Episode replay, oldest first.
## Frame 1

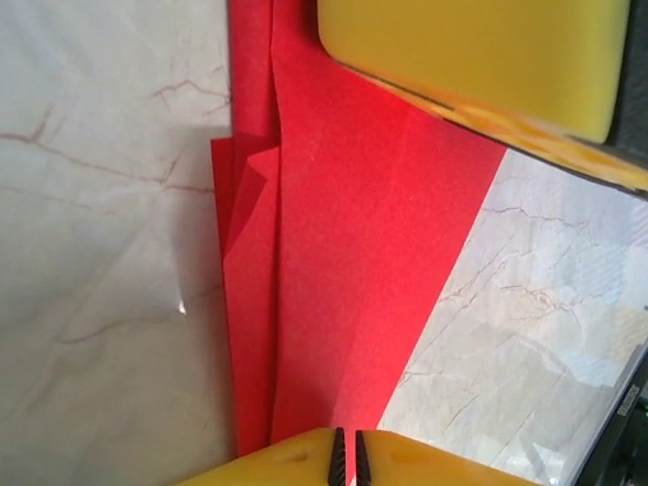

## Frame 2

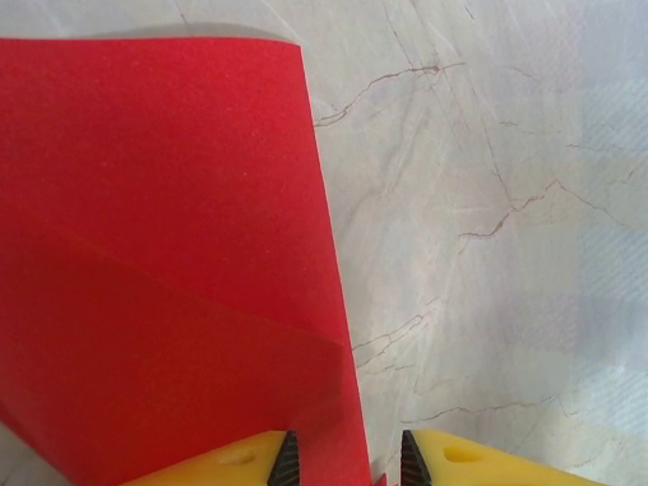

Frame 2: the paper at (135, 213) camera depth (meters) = 0.074
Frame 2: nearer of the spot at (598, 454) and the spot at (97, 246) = spot at (97, 246)
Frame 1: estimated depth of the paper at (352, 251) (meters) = 0.089
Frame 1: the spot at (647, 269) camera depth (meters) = 0.340
